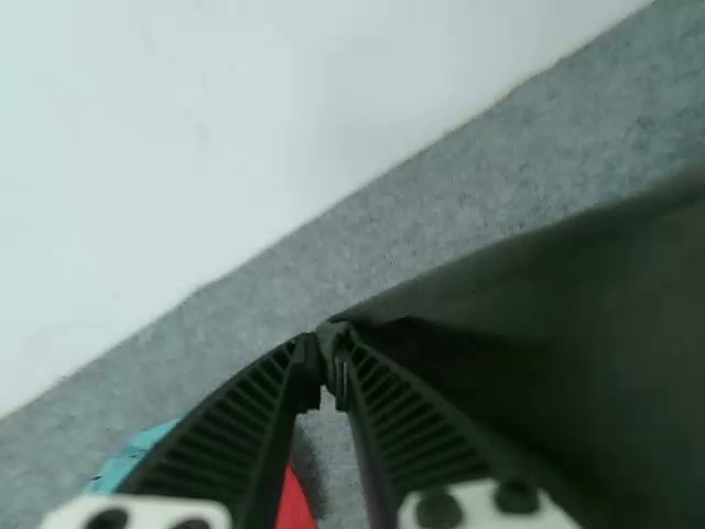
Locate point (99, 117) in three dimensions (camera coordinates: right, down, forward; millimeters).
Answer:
(-199, -117, 395)

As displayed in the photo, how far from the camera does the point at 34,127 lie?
380mm

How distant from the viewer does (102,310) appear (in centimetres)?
51.4

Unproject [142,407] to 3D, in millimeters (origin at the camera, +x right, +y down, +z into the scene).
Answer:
(-203, 137, 486)

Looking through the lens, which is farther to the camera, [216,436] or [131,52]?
[131,52]

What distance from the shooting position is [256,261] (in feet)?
1.771

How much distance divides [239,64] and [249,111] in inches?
1.64

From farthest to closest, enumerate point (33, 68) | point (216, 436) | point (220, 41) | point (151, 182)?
point (151, 182), point (220, 41), point (33, 68), point (216, 436)

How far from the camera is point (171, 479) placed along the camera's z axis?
0.266 feet

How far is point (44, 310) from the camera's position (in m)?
0.484

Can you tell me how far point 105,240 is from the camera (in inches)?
18.31

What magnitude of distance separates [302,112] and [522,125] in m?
0.226

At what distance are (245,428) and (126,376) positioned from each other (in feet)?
1.568

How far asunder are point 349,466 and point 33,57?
1.235ft

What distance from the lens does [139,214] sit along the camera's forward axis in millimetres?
462

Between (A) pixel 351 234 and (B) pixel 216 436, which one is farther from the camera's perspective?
(A) pixel 351 234

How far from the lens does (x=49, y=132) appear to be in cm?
38.7
